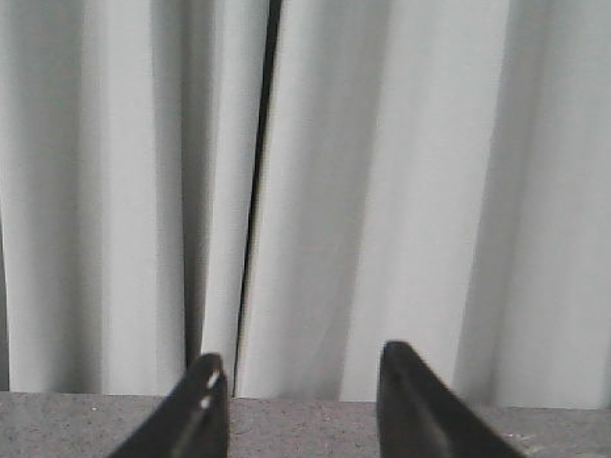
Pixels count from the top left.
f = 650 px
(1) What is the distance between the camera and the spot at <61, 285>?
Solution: 68.2 cm
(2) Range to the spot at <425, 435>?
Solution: 8.2 cm
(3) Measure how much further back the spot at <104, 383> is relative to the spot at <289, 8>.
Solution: 13.6 cm
